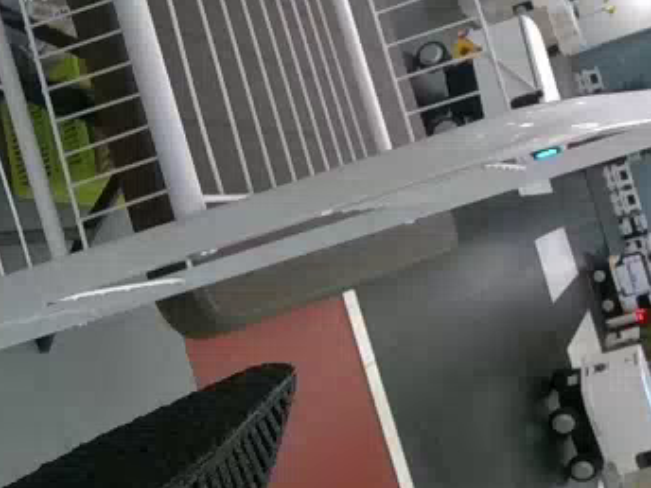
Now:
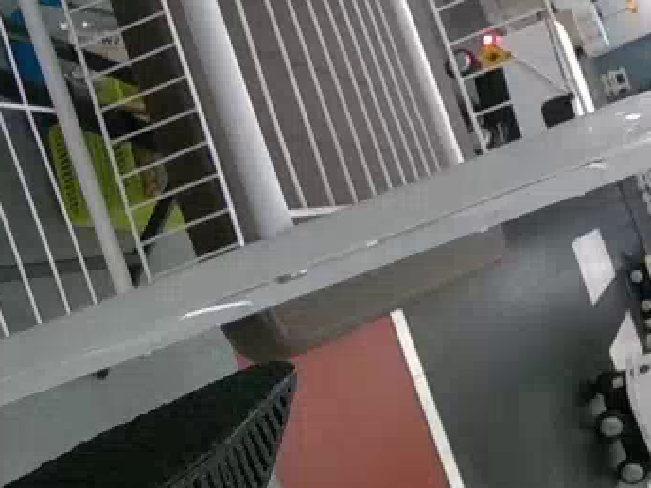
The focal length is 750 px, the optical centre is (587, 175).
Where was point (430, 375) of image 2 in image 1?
[382, 363]
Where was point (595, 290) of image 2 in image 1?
[555, 288]
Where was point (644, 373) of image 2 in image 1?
[599, 372]
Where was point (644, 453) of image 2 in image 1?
[595, 450]
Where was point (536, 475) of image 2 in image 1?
[485, 468]
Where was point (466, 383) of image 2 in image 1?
[419, 373]
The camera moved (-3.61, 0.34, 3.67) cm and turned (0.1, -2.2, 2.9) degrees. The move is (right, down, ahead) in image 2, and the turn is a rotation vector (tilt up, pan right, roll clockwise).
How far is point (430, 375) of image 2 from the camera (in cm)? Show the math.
In image 1: (382, 363)
Lens distortion: small
Corrected for the turn = (382, 363) rotated by (-0.1, 2.2, -2.9) degrees = (422, 372)
Disparity in x = 422 - 430 = -8 px, too small to triangulate
Estimated depth ~ 276.4 cm
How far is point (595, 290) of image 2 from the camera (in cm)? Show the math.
In image 1: (555, 288)
Lens distortion: small
Corrected for the turn = (555, 288) rotated by (-0.1, 2.2, -2.9) degrees = (590, 290)
Disparity in x = 590 - 595 = -5 px, too small to triangulate
Estimated depth ~ 656.2 cm
